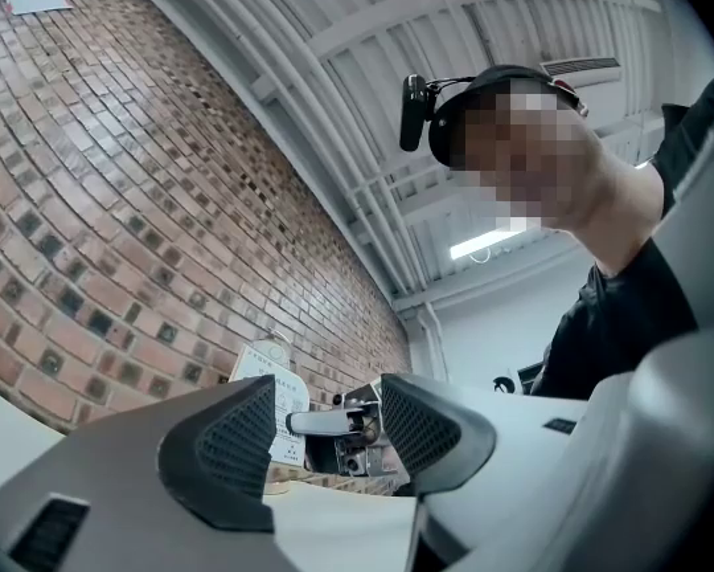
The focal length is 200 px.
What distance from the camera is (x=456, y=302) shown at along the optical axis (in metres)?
2.860

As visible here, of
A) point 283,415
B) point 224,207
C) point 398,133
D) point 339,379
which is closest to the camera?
point 283,415

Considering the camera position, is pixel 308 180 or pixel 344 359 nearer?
pixel 344 359

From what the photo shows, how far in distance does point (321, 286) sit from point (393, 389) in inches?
41.74

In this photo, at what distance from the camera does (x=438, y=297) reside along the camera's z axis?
277.5cm

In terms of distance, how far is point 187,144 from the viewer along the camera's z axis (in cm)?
46.6

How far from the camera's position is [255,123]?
0.929 meters

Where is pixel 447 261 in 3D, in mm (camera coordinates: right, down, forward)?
(1413, -368, 3025)

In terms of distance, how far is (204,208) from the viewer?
1.692ft

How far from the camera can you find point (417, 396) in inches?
2.94

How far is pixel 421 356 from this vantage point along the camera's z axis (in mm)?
3084

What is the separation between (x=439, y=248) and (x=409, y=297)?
2.724 feet

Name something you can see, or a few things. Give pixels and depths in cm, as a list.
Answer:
- card stand [265, 383]: 8.3 cm

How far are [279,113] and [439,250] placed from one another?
261.8 cm

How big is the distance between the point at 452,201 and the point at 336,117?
139.3cm

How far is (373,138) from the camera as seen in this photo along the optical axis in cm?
161.5

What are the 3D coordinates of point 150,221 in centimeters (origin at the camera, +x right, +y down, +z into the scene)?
(-52.7, -16.2, 34.0)

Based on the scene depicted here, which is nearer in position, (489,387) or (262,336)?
(262,336)
